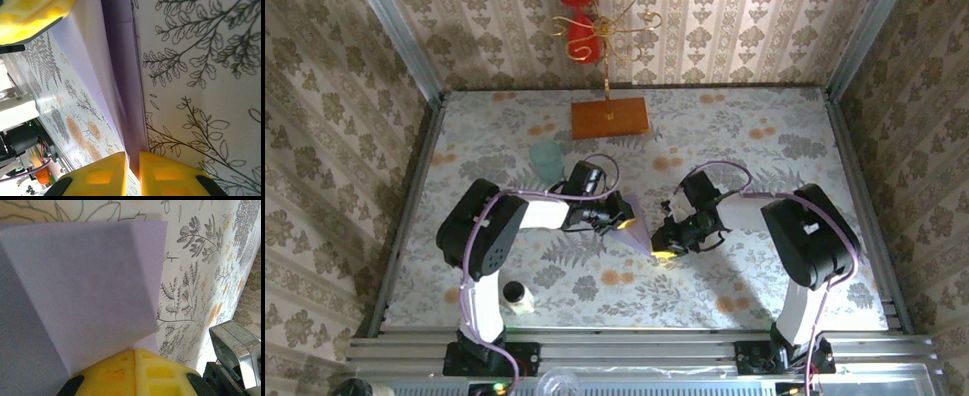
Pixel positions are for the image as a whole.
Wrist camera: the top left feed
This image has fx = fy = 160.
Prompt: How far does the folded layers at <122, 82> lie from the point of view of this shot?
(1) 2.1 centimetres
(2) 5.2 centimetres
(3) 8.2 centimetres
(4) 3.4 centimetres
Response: 3

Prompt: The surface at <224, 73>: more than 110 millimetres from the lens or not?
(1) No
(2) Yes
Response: 1

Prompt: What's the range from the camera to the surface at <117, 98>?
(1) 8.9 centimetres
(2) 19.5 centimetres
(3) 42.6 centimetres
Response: 1

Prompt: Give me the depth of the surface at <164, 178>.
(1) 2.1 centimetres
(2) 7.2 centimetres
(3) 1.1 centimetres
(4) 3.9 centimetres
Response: 2

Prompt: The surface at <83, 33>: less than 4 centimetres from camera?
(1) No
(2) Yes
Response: 1

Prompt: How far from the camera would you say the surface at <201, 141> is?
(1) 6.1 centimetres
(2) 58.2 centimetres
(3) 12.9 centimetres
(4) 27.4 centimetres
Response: 1

